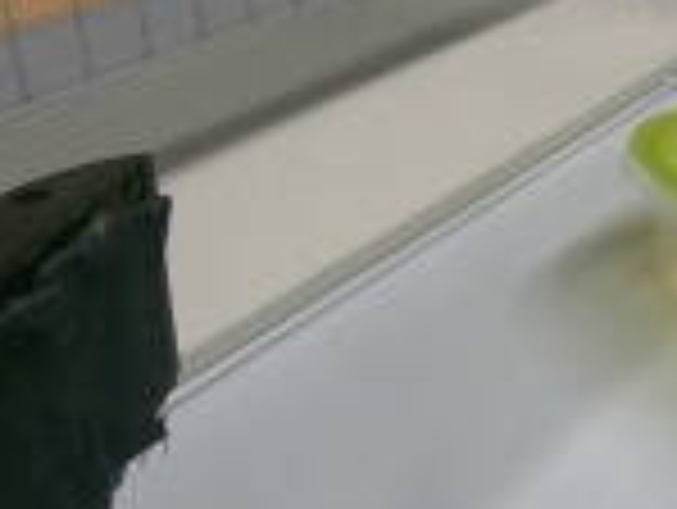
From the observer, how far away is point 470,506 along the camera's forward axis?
24.6cm

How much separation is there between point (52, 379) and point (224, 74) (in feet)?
1.118

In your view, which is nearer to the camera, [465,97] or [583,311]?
[583,311]

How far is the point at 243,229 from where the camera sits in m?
0.322

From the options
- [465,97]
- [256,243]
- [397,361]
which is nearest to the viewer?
[397,361]

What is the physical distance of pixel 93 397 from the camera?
0.080 m

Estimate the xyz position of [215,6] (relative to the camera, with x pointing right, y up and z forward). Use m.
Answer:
(-0.055, 0.116, 0.476)

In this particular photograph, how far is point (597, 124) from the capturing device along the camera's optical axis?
15.06 inches

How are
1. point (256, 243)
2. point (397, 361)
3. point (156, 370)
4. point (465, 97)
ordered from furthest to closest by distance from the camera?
1. point (465, 97)
2. point (256, 243)
3. point (397, 361)
4. point (156, 370)

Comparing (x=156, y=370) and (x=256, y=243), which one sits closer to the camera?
(x=156, y=370)

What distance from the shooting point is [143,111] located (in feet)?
1.265

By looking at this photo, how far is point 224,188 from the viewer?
341 mm

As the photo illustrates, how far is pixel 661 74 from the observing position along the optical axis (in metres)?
0.402

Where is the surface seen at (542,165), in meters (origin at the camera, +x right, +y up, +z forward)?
(0.076, 0.033, 0.361)

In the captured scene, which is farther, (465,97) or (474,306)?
(465,97)

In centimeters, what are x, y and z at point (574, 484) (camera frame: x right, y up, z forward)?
(6.0, -5.8, 24.8)

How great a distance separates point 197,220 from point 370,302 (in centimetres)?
6.1

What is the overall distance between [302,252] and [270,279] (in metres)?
0.015

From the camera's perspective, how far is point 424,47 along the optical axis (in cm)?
41.9

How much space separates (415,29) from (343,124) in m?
0.090

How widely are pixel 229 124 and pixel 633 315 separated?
6.48 inches

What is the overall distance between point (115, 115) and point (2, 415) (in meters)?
0.325

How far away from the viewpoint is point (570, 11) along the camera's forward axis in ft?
1.462
